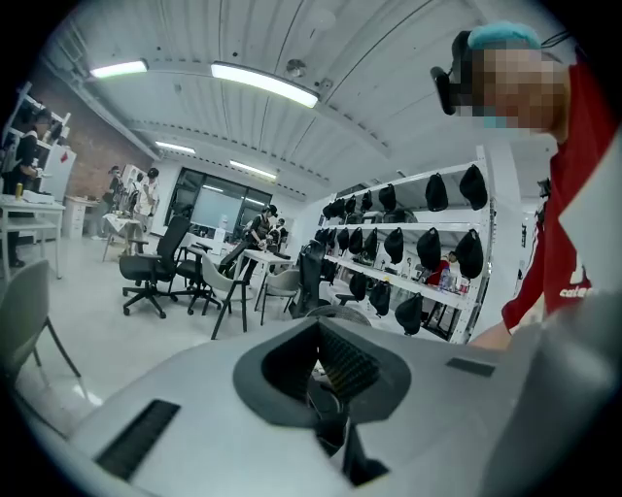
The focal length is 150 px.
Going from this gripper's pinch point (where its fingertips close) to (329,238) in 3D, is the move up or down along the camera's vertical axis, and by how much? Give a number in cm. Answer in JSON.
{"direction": "up", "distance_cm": 16.3}

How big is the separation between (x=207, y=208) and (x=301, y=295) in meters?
4.792

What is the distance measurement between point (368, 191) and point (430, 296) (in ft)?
3.723

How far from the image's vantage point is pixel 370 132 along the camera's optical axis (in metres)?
1.726

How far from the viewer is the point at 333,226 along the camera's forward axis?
1.932 m

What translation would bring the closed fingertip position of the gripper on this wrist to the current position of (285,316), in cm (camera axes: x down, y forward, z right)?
(97.3, 188.5, -42.6)

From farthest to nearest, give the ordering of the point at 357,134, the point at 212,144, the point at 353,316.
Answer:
the point at 212,144 → the point at 357,134 → the point at 353,316

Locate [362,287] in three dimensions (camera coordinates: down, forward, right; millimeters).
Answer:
(352, 1193, 419)

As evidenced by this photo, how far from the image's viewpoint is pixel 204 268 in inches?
44.28

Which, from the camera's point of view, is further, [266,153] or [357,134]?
[266,153]

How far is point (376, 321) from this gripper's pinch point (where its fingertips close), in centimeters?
120.6

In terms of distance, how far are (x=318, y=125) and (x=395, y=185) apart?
162.2 cm

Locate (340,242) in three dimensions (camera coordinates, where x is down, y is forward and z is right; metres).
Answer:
(-0.051, 1.638, 0.302)

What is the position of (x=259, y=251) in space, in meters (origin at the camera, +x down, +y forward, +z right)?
(0.090, 2.442, -0.931)

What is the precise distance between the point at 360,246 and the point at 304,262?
58.8 centimetres

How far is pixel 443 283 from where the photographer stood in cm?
99.2

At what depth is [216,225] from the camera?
14.382 ft

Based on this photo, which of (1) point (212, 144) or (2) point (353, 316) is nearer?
(2) point (353, 316)

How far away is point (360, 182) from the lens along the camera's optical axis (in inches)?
128.18

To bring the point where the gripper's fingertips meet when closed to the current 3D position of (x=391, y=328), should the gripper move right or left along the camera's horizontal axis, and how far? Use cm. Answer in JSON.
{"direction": "right", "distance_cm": 60.0}

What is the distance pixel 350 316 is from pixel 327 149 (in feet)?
8.918

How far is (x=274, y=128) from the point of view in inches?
83.29

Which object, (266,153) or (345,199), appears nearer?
(345,199)

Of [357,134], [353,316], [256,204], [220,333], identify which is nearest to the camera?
[353,316]

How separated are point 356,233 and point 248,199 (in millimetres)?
4372

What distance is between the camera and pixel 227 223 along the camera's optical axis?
450.0 cm

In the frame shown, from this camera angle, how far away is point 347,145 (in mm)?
2159
